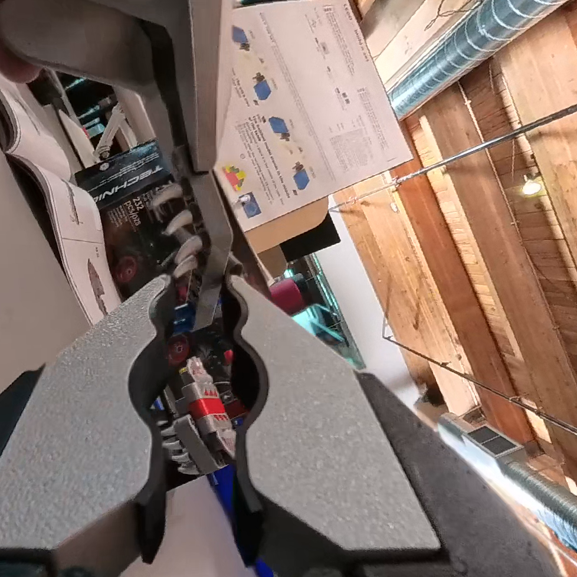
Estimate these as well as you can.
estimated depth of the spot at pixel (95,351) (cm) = 9.2
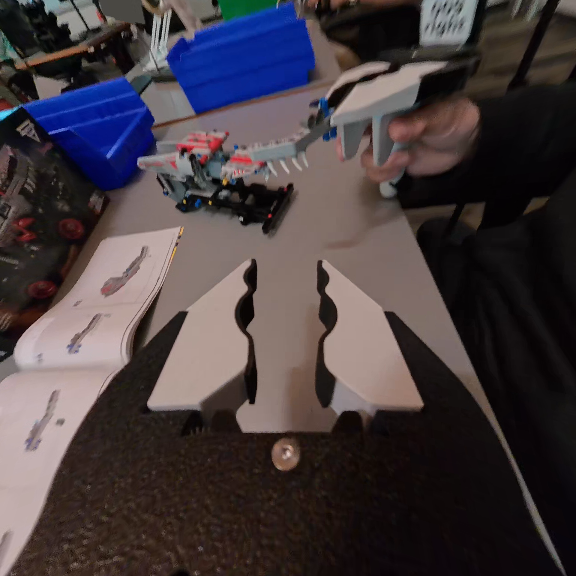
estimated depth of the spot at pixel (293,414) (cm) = 18.2
